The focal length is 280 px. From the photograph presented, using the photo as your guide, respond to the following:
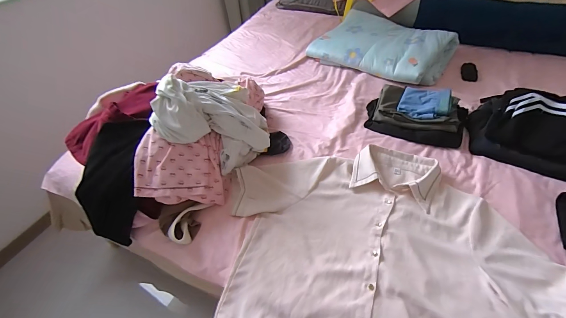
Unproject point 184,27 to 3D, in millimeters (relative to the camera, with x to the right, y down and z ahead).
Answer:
(-656, -881, 1844)

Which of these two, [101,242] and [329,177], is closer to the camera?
[329,177]

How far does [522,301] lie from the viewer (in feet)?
1.668

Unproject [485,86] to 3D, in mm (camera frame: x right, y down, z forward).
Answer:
(732, -261, 995)

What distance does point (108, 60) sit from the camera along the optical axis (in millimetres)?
1460

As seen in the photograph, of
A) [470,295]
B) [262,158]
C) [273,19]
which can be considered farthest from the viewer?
[273,19]

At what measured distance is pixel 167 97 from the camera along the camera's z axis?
0.645 m

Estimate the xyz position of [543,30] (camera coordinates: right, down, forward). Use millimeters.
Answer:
(1048, -515, 1108)

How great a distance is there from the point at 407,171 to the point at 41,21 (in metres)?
1.445

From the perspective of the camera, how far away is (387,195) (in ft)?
2.281

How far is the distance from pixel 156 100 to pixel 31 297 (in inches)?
41.56

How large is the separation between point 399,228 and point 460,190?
7.88 inches

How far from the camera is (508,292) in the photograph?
20.83 inches

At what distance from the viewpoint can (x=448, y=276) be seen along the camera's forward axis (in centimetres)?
56.0

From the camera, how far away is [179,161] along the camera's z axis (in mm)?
679

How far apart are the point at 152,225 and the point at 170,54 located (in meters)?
1.453

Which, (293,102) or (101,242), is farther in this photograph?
(101,242)

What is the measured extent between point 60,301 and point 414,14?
1986mm

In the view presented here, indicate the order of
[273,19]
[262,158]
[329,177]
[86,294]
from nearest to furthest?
1. [329,177]
2. [262,158]
3. [86,294]
4. [273,19]

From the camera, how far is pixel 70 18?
121.2cm

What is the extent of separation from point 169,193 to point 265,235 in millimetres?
249

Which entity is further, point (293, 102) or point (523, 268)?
point (293, 102)

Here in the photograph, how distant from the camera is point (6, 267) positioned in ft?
3.891
